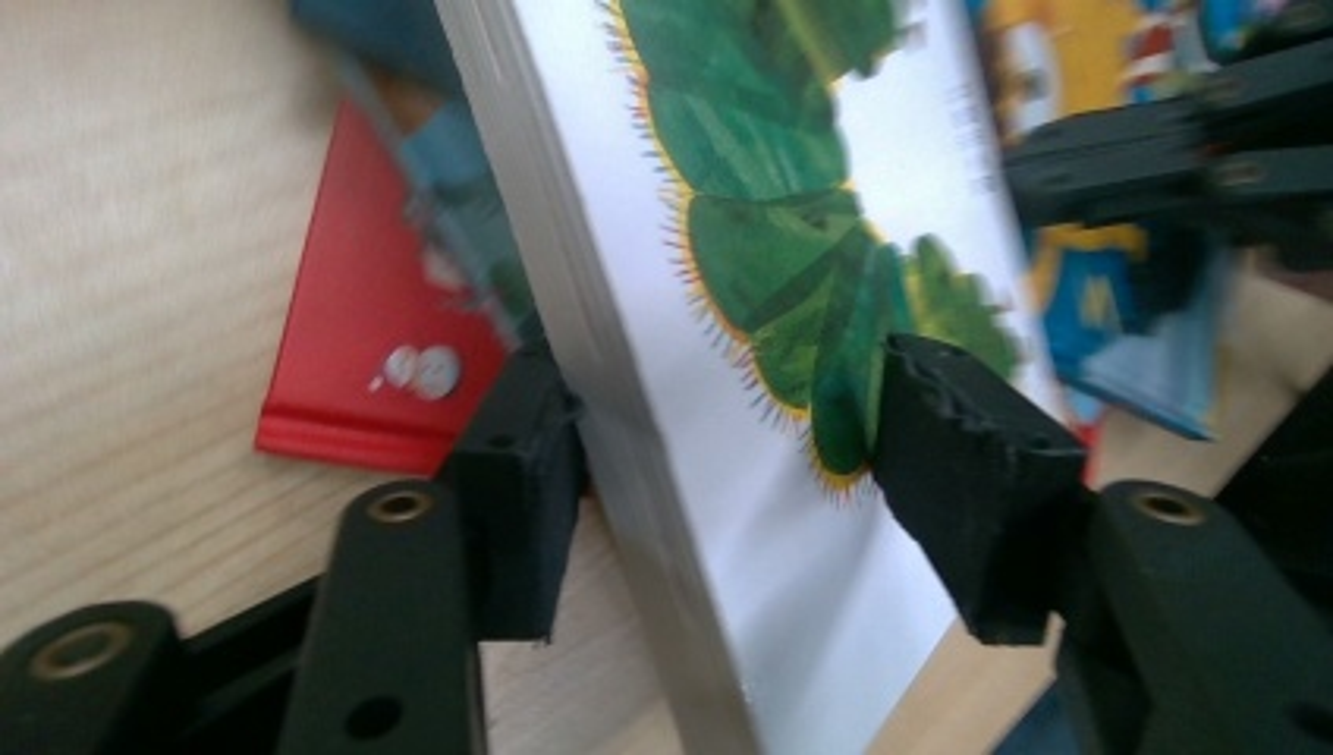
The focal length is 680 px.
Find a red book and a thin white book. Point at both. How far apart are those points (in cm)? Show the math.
Red book: at (391, 357), depth ~ 12.9 cm
Thin white book: at (743, 146), depth ~ 9.4 cm
Difference across the image ~ 6.9 cm
Depth difference = 12.9 - 9.4 = 3.5 cm
Distance = sqrt(difference across the image**2 + depth difference**2) = sqrt(6.9**2 + 3.5**2) = 7.7 cm
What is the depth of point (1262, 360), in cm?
30.4
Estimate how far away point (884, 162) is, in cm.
12.2
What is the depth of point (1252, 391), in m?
0.301
